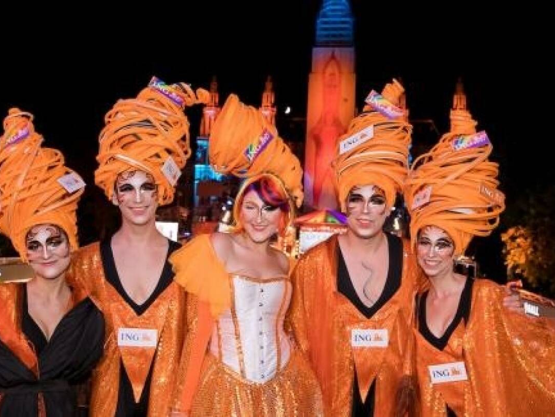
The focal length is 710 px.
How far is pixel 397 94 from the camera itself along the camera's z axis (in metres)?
4.17

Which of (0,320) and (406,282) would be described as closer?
(0,320)

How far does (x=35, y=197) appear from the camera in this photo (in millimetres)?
3352

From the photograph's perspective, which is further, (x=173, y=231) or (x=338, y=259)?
(x=173, y=231)

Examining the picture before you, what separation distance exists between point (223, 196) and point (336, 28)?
37.4 feet

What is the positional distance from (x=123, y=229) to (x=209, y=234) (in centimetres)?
50

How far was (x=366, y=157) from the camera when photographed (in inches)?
156

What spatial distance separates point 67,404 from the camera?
321cm

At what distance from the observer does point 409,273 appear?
13.1 feet

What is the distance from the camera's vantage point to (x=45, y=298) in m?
3.39

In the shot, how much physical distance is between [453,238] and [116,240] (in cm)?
180

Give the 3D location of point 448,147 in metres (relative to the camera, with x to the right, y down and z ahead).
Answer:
(0.93, -0.33, 3.88)

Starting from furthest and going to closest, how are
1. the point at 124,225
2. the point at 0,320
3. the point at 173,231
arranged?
the point at 173,231
the point at 124,225
the point at 0,320

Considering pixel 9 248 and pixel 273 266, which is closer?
pixel 273 266

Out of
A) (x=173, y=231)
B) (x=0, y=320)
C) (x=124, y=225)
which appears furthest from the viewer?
(x=173, y=231)

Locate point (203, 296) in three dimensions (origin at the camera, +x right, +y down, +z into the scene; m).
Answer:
(-0.37, 0.44, 3.54)

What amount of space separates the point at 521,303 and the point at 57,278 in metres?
2.41

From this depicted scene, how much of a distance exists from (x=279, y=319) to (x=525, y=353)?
1.32 meters

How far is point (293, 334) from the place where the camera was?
12.9 ft

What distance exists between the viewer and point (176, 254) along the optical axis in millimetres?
3620

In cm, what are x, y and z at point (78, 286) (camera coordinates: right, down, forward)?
(-102, 40, 360)

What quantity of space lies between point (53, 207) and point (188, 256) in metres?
0.70

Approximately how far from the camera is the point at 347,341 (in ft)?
12.8
